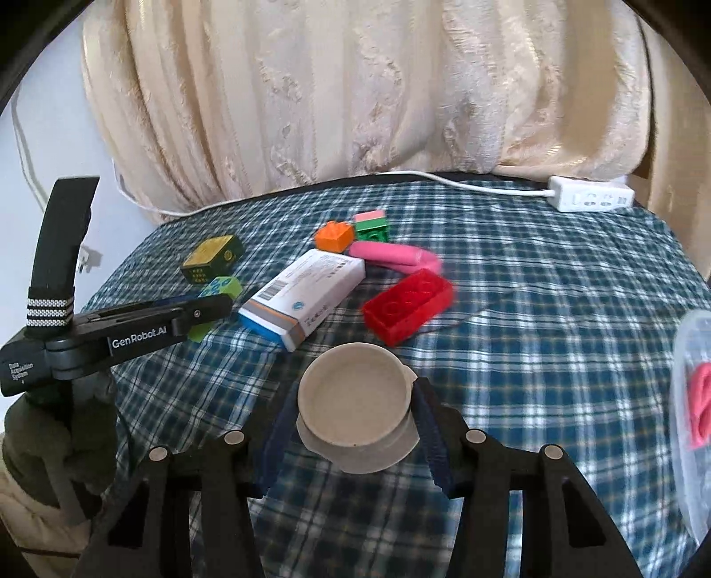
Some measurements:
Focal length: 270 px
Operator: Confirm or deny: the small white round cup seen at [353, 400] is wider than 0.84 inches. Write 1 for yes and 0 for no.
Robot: 1
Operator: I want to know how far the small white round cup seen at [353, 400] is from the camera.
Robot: 11.2 centimetres
